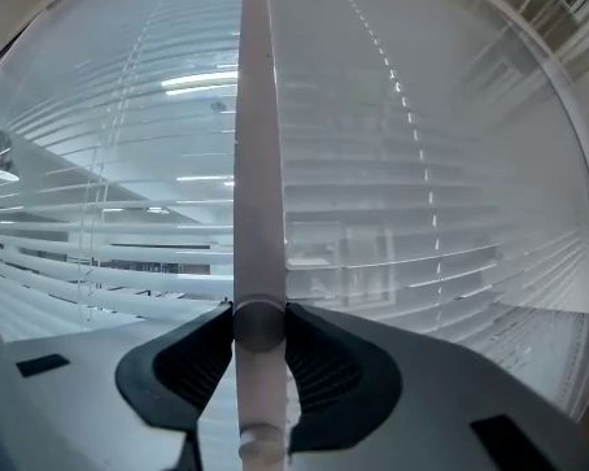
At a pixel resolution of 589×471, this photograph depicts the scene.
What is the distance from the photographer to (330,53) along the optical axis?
0.154 meters

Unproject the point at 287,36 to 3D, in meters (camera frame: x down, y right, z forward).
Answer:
(-0.204, 0.003, 0.144)

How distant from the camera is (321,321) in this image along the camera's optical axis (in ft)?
0.302

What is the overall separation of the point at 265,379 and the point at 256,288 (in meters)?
0.057

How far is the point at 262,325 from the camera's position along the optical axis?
11.1 centimetres

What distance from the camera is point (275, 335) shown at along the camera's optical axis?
110mm

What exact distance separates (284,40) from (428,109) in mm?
167

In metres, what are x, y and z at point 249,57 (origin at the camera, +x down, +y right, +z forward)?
(-0.140, -0.030, 0.115)

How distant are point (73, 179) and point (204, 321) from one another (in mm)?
214

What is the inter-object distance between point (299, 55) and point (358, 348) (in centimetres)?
22.9

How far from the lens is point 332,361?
76 millimetres

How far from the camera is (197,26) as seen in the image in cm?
14.4

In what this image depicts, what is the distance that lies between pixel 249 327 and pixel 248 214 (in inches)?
2.68

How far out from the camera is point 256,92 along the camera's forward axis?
0.378ft

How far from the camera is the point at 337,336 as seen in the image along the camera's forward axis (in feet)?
0.253

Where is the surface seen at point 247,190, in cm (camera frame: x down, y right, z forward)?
(-2.9, -3.0, 11.9)

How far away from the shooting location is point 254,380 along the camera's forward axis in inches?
4.21

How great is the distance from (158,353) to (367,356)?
2.77 inches
